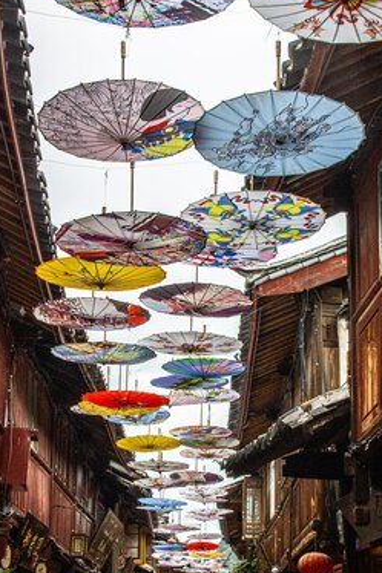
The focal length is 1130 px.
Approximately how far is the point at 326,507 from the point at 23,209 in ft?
23.8

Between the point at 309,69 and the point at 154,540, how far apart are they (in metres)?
51.0

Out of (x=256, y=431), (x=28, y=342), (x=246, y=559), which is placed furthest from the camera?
(x=246, y=559)

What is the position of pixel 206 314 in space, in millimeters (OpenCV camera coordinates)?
(243, 450, 17950)

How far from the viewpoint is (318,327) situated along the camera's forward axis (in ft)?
72.9

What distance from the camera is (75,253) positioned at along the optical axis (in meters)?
14.6

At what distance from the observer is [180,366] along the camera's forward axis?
21.6 meters

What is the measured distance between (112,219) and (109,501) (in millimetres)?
31522

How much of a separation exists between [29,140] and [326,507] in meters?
8.07

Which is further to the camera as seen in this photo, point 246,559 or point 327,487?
point 246,559

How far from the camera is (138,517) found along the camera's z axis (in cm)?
4850

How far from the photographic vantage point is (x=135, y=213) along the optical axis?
13.5 metres

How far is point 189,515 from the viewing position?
4761 centimetres

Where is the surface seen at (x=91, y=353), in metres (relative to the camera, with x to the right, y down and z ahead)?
(-1.78, 1.19, 20.21)

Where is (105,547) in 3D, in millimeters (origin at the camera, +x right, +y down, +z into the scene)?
(-2656, 8058, 34600)

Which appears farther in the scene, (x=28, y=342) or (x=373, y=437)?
(x=28, y=342)

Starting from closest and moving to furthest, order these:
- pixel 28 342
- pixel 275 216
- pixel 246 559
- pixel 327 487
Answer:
pixel 275 216 → pixel 327 487 → pixel 28 342 → pixel 246 559

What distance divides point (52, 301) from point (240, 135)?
7.07 metres

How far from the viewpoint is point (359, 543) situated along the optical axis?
1533cm

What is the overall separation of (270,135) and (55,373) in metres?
15.6

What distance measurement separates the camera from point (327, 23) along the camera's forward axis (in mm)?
9455

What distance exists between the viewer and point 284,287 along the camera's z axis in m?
20.9

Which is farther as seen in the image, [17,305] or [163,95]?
[17,305]
